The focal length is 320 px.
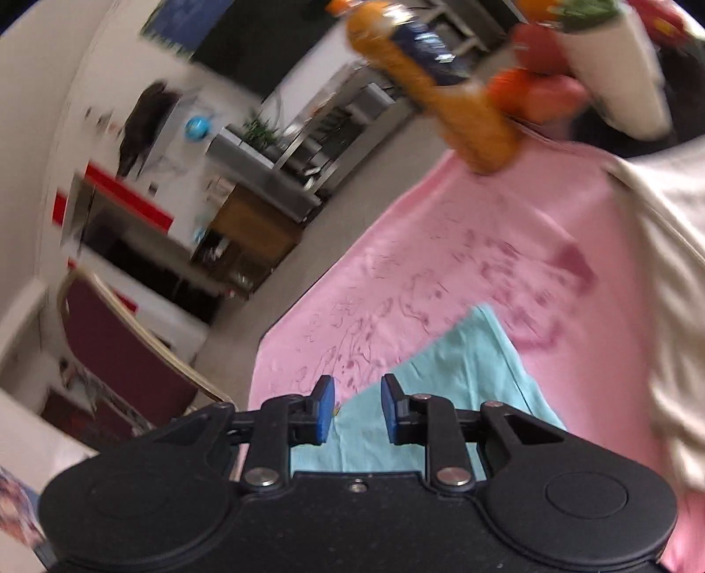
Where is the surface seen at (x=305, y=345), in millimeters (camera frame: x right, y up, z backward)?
(-89, -70, -538)

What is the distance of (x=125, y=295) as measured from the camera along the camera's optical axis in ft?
10.47

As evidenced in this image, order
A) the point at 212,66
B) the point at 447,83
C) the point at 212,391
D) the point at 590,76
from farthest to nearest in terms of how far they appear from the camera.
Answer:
the point at 212,66, the point at 212,391, the point at 447,83, the point at 590,76

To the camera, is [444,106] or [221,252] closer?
[444,106]

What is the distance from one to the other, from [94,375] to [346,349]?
0.83m

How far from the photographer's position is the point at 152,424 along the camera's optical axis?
768 millimetres

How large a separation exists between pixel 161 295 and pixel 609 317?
429.8cm

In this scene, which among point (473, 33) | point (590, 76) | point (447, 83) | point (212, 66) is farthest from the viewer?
point (212, 66)

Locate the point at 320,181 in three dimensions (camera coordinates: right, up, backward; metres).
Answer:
(-0.279, 0.885, -2.259)

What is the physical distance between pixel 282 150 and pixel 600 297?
237.8 centimetres

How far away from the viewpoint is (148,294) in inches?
133.99

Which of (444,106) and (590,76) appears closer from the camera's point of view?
(590,76)

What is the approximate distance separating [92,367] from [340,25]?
92.95 inches

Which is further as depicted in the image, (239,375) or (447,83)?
(239,375)

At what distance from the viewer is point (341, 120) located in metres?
2.07

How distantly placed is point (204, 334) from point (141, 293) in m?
0.96

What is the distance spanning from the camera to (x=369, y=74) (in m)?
1.79

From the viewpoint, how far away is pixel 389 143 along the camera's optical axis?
81.13 inches

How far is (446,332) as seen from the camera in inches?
11.87

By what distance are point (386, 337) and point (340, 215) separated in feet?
5.74

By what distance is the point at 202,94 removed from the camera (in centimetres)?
188.2

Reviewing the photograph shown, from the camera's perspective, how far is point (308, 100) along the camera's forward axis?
199.2 centimetres

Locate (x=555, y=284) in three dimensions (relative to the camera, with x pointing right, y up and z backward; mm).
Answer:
(165, 15, -238)
